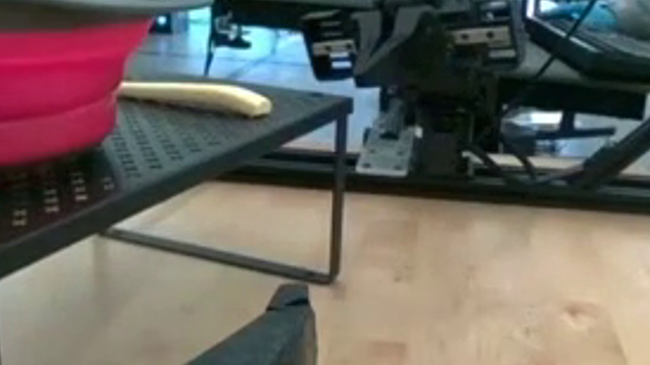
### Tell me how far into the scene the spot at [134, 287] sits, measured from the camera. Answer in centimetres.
approximately 54.8 cm

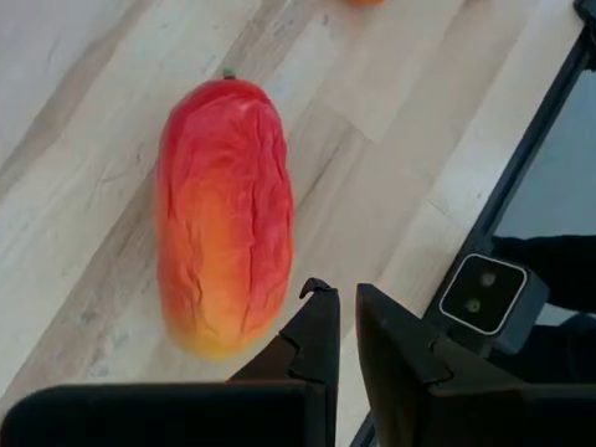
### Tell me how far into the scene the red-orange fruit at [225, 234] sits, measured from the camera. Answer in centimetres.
approximately 14.4 cm

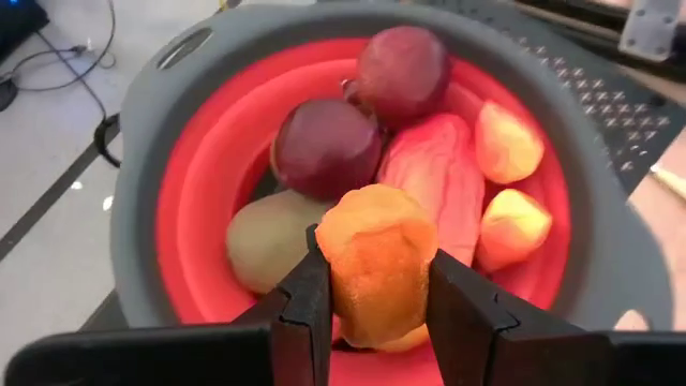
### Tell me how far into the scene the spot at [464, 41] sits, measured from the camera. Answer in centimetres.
approximately 16.9 cm

